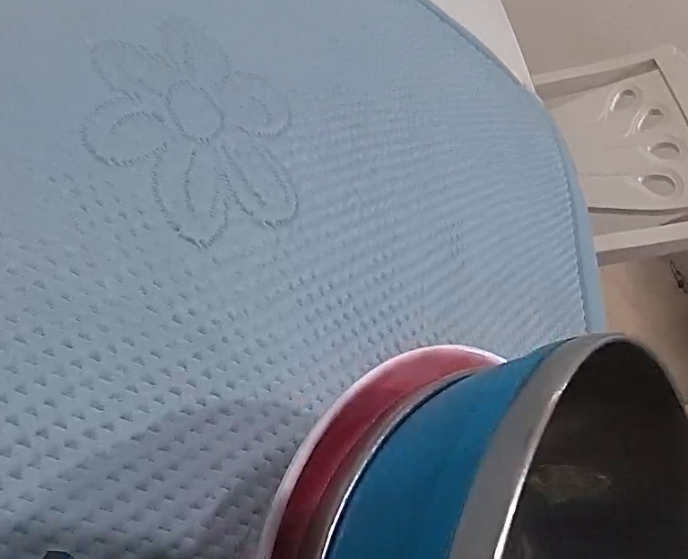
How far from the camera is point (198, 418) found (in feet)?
0.49

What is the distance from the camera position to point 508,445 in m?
0.07

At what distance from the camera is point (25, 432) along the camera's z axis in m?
0.12

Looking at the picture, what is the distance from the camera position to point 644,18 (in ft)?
3.10

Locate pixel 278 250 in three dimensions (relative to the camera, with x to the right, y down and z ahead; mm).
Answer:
(-23, -10, 195)

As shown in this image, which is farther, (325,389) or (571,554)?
(325,389)

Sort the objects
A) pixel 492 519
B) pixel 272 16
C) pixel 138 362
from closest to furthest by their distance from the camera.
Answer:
pixel 492 519 → pixel 138 362 → pixel 272 16

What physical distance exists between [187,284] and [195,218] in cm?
2.5

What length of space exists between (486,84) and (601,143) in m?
0.45

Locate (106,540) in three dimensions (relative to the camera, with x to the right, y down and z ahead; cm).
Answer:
(-6.0, 6.5, 11.9)

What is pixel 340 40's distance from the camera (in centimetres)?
28.5

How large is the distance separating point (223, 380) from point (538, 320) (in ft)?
0.66

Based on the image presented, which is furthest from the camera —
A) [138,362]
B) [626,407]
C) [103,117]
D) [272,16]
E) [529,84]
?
[529,84]

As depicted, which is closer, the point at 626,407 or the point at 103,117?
the point at 626,407

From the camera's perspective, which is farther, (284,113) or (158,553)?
(284,113)

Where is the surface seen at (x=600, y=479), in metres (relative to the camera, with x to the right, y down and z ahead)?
(0.075, 0.051, 0.137)

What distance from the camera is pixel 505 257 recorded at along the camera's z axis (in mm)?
298

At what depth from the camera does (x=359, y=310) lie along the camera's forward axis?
0.684 feet

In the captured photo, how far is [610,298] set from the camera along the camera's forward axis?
100.18 inches

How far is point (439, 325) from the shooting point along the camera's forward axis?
23.6 centimetres

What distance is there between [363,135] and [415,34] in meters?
0.14

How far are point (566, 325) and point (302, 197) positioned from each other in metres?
0.19

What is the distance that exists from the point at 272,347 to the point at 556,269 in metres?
0.23
